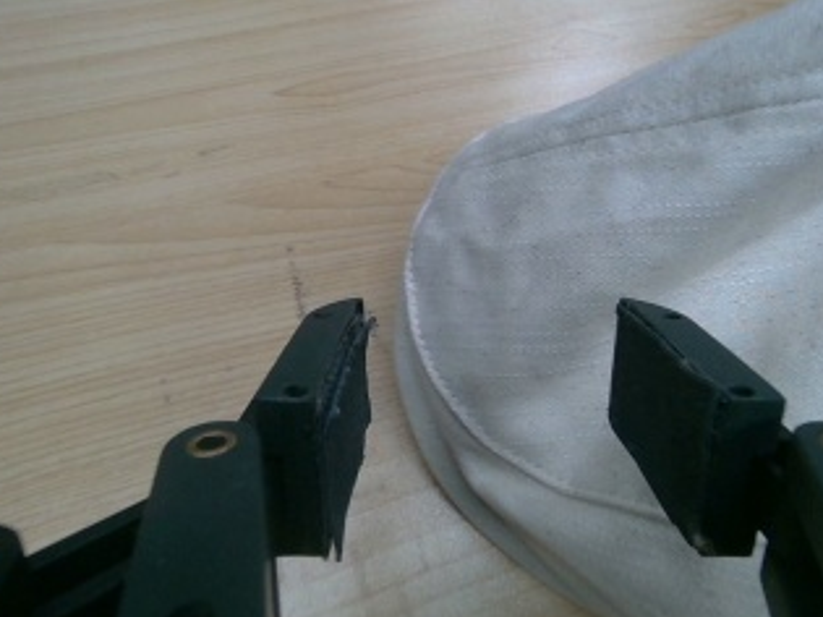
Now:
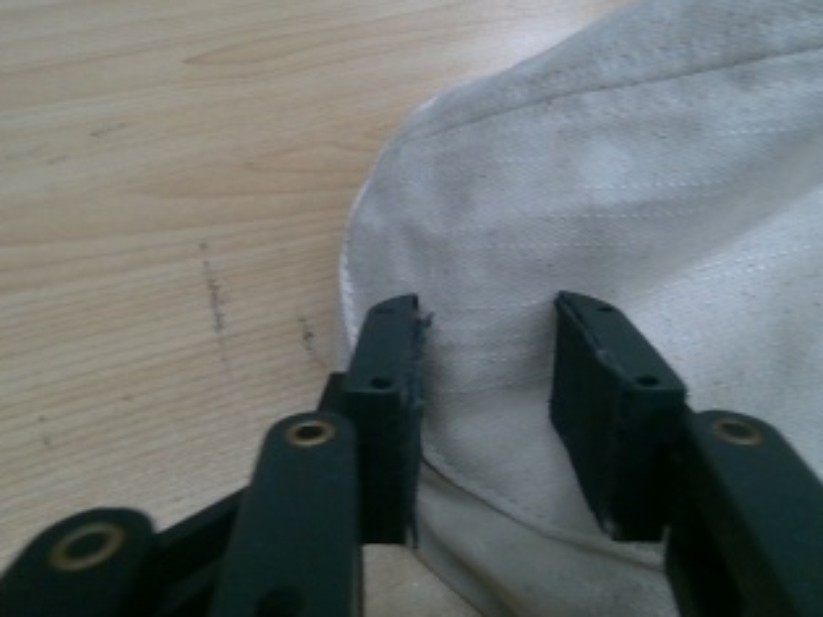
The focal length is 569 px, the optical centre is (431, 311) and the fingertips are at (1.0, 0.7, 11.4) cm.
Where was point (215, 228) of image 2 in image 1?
[299, 234]
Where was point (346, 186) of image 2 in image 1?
[407, 203]
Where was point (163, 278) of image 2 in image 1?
[256, 274]
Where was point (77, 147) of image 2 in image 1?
[187, 164]
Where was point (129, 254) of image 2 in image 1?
[229, 253]
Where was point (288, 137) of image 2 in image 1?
[360, 159]
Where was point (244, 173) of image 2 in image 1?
[323, 189]
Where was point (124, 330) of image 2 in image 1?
[226, 315]
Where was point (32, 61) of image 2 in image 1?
[151, 92]
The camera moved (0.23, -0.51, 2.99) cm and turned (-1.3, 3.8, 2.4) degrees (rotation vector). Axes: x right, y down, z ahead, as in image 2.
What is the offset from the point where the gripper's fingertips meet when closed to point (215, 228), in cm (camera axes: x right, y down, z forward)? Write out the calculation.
Same point in image 1: (299, 234)
Lens distortion: small
Without the rotation = (299, 234) rotated by (1.3, -3.8, -2.4) degrees = (255, 226)
Shift in x = 255 − 215 = 40 px
Pixels from centre = 255 − 431 = -176 px
Depth = (focal length × move right − pixels from centre × move ahead) / shift = (569 × 0.23 − (-176) × 2.99) / 40 = (130.87 − (-526.24)) / 40 = 657.11 / 40 = 16.4 cm
Right of the camera = (x − centre x) × depth / focal length = (215 − 431) × 16.4 / 569 = -6.2 cm
Down from the camera = (y − centre y) × depth / focal length = (228 − 311) × 16.4 / 569 = -2.4 cm
From the fingertips = (right, down, depth) − fingertips = (-6.2, -2.4, 16.4) − (1.0, 0.7, 11.4) = (-7.2, -3.1, 5.0) cm
Between the fingers? no
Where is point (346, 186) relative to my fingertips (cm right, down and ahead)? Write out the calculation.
Same point in image 1: (407, 203)
Lens distortion: small
Without the rotation = (407, 203) rotated by (1.3, -3.8, -2.4) degrees = (364, 191)
Shift in x = 364 − 346 = 18 px
Pixels from centre = 364 − 431 = -67 px
Depth = (focal length × move right − pixels from centre × move ahead) / shift = (569 × 0.23 − (-67) × 2.99) / 18 = (130.87 − (-200.33)) / 18 = 331.2 / 18 = 18.4 cm
Right of the camera = (x − centre x) × depth / focal length = (346 − 431) × 18.4 / 569 = -2.7 cm
Down from the camera = (y − centre y) × depth / focal length = (186 − 311) × 18.4 / 569 = -4.0 cm
From the fingertips = (right, down, depth) − fingertips = (-2.7, -4.0, 18.4) − (1.0, 0.7, 11.4) = (-3.7, -4.7, 7.0) cm
Between the fingers? no
